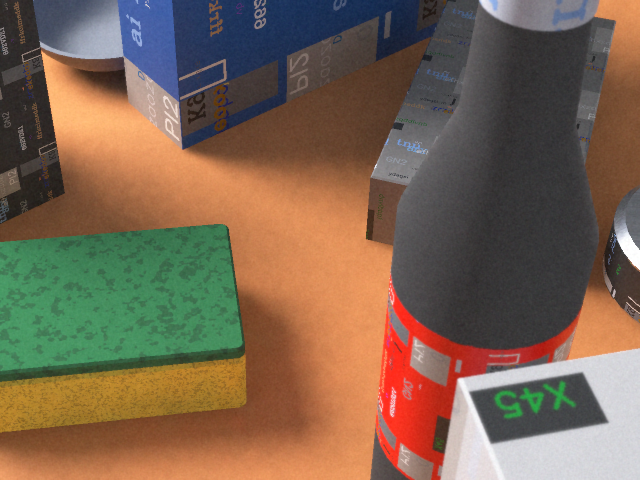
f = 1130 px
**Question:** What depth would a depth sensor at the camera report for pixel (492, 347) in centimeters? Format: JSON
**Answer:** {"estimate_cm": 33.0}

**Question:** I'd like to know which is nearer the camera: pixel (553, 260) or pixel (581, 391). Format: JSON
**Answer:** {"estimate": "pixel (581, 391)"}

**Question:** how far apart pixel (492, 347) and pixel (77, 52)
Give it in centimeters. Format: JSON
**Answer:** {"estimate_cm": 37.8}

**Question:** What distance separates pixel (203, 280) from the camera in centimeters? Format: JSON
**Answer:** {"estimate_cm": 45.7}

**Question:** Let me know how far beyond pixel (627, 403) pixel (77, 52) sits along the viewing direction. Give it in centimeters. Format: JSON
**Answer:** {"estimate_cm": 37.9}

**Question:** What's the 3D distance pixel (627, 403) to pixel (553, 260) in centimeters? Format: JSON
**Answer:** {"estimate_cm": 6.9}

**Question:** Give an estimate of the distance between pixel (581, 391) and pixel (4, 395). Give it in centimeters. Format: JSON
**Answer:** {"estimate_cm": 25.0}

